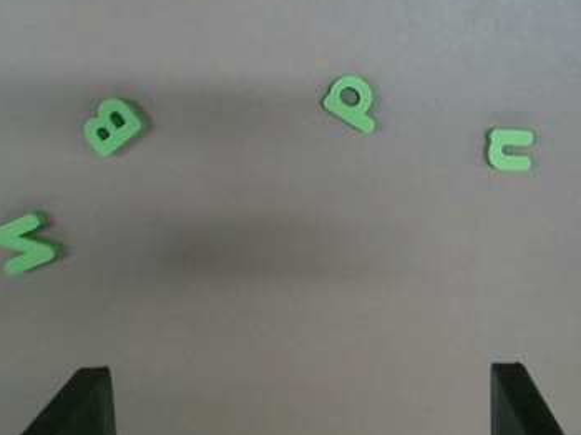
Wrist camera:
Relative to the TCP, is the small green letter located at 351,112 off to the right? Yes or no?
yes
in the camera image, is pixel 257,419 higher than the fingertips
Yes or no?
no
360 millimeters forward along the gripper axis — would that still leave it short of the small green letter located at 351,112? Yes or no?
no
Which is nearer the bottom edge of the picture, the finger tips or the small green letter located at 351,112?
the finger tips
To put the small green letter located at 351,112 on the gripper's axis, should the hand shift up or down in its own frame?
up
